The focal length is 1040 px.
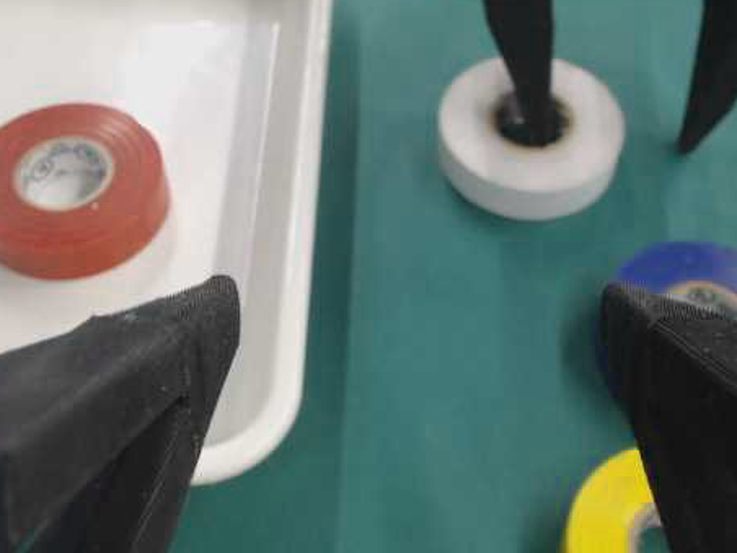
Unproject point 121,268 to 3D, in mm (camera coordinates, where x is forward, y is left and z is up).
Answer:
(398, 94, 3)

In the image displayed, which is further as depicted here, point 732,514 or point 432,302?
point 432,302

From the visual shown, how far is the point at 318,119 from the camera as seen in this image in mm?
391

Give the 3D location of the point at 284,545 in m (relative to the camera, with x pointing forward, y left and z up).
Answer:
(0.338, 0.027, -0.087)

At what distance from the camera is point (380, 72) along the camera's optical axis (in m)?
0.46

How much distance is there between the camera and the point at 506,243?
16.05 inches

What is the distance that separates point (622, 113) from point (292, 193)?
16.4 cm

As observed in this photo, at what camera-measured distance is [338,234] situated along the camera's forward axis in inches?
16.12

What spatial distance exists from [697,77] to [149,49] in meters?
0.24

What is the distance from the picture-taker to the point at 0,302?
1.274 ft

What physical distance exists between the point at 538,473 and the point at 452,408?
38 mm

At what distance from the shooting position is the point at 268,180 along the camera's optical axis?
0.42 metres

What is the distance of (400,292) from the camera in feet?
1.29

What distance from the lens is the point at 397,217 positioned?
1.359 ft

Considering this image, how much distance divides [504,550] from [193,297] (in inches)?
8.63

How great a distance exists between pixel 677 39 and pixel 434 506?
0.845 ft

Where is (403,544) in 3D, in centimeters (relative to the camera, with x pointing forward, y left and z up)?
(33.9, -1.1, -8.7)

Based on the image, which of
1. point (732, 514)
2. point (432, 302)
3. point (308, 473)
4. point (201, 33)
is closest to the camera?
point (732, 514)

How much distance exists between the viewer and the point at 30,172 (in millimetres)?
405

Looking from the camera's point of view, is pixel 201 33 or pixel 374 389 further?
pixel 201 33

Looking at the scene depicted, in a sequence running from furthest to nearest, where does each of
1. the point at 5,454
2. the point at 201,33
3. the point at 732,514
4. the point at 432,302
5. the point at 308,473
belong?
the point at 201,33, the point at 432,302, the point at 308,473, the point at 732,514, the point at 5,454

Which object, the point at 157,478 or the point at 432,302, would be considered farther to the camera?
the point at 432,302

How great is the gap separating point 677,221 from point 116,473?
32.4 centimetres
